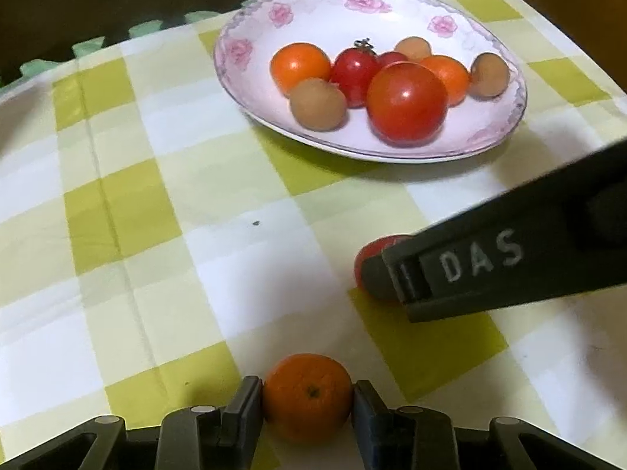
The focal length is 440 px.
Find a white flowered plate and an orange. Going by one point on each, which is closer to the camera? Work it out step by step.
White flowered plate: pixel (329, 16), depth ≈ 26.7 cm
Orange: pixel (306, 392), depth ≈ 13.8 cm
Comparison: 13.8 < 26.7
Closer to the camera: orange
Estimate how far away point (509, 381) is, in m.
0.175
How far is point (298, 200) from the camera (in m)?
0.213
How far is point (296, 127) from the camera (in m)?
0.219
